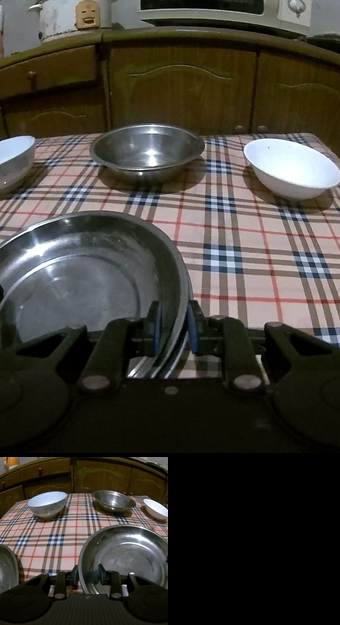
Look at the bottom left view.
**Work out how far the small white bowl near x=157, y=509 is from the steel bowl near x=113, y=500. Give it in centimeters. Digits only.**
24.6

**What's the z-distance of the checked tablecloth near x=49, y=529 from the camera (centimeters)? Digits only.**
26.4

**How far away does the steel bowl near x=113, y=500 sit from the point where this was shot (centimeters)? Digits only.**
38.1

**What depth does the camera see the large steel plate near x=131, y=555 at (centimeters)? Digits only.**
19.3

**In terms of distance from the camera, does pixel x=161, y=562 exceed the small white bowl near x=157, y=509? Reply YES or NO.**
NO

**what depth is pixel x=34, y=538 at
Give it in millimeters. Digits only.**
239

